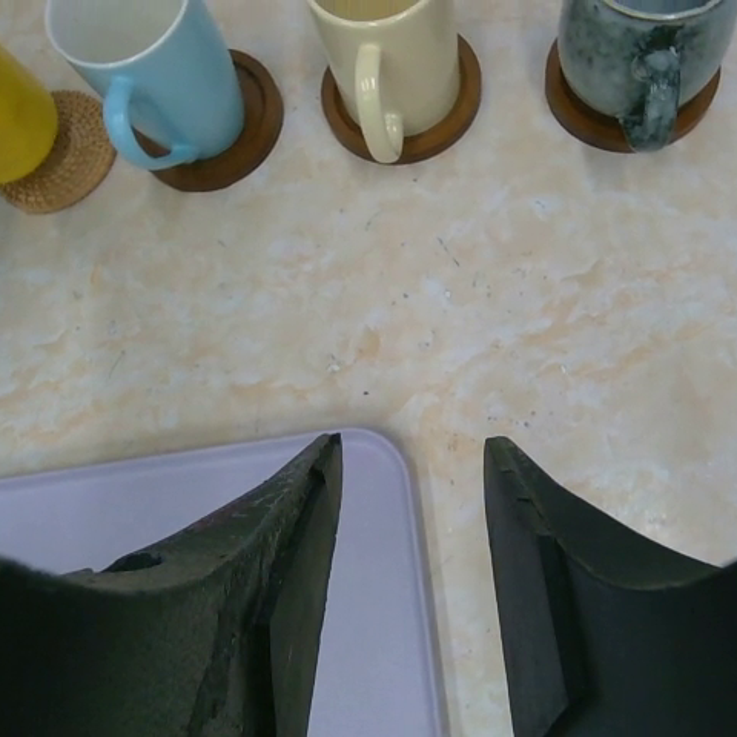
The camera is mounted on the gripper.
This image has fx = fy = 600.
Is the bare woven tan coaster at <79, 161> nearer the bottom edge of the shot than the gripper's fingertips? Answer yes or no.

No.

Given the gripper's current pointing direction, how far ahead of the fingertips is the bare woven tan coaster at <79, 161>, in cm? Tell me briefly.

Approximately 30.9 centimeters.

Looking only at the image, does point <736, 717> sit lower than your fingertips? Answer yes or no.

Yes.

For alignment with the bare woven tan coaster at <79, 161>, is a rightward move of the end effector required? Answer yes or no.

no

